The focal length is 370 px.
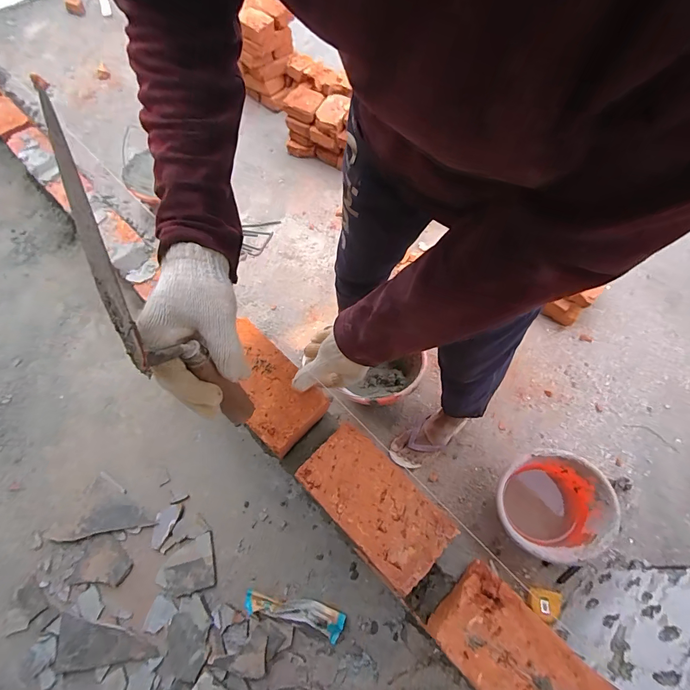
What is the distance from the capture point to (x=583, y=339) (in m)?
1.19

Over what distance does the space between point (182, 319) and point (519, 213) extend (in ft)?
0.89

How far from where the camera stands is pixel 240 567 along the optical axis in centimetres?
90.6

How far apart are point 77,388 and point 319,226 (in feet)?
3.09

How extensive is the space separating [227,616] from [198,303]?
0.88 metres

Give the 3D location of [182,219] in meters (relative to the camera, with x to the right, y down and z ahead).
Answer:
(-0.137, -0.105, 0.309)

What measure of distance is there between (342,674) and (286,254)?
1179mm

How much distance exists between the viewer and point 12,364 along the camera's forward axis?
3.703ft

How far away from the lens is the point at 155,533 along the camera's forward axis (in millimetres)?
935

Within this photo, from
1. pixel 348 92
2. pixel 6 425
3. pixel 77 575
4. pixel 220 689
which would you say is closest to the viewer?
pixel 220 689

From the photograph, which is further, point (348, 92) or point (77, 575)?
point (348, 92)

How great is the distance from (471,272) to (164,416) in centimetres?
100.9

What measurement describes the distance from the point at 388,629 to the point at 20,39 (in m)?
2.90

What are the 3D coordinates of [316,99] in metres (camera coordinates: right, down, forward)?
(-0.102, -0.890, 1.331)

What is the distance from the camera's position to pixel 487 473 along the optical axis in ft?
3.27

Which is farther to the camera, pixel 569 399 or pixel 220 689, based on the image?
pixel 569 399

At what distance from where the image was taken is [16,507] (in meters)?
0.96

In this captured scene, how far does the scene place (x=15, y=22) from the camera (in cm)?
186.3

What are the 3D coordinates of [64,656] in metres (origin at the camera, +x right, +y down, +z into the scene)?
(-0.632, 0.700, 0.825)

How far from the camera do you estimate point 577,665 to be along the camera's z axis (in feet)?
1.27

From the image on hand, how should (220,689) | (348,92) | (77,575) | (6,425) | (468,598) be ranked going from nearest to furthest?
1. (468,598)
2. (220,689)
3. (77,575)
4. (6,425)
5. (348,92)

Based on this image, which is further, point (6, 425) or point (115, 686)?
point (6, 425)

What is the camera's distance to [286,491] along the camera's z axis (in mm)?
985
